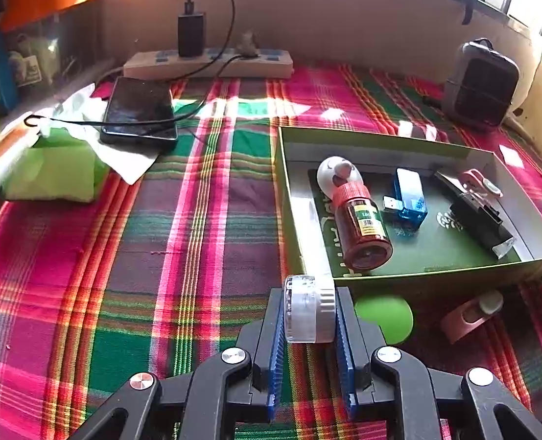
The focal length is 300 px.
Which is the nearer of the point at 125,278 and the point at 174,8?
the point at 125,278

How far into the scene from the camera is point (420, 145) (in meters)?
0.256

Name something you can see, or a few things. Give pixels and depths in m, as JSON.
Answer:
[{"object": "charger", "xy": [192, 35], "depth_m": 0.372}, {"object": "white lid", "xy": [309, 307], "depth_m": 0.106}, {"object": "phone", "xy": [138, 111], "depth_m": 0.275}, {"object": "green box", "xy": [429, 278], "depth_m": 0.150}]

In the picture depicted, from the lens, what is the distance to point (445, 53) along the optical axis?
1.530 feet

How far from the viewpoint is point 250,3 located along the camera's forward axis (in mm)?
431

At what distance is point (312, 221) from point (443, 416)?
16.7cm

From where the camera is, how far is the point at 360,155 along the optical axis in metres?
0.261

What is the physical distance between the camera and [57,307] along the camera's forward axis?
0.502 ft

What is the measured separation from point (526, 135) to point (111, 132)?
2.194 feet

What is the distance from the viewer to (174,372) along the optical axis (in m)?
0.139

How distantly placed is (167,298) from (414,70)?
596mm

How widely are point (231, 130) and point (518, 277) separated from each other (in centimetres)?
29.0

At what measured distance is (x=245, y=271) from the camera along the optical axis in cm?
18.6

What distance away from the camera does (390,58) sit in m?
0.492

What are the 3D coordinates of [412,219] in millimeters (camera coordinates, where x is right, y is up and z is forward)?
(111, 0, 218)

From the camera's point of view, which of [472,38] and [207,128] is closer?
[207,128]

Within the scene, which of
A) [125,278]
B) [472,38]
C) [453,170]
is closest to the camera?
[125,278]

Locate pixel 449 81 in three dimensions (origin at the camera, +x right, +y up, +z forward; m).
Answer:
(0.263, 0.211, 0.361)
